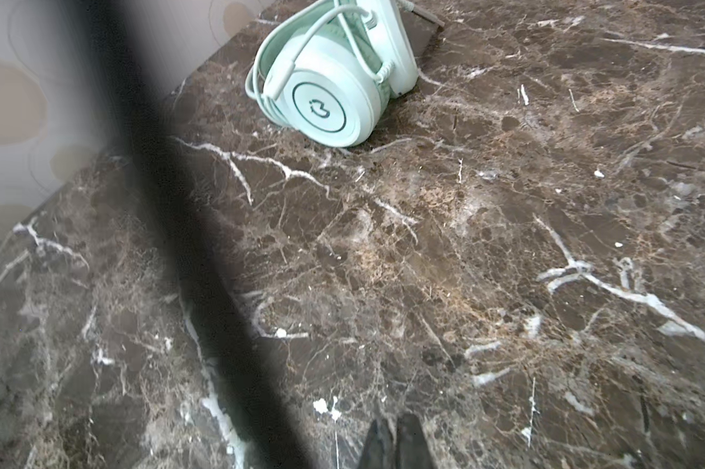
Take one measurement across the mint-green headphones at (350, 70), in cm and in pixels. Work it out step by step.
Actual span ≈ 12.8 cm
Edge pixels: (291, 16), (388, 104)
Apparent span = √((388 - 291)² + (104 - 16)²) = 131 px
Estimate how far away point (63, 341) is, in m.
0.34
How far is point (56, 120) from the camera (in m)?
0.51
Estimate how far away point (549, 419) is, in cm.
20.0
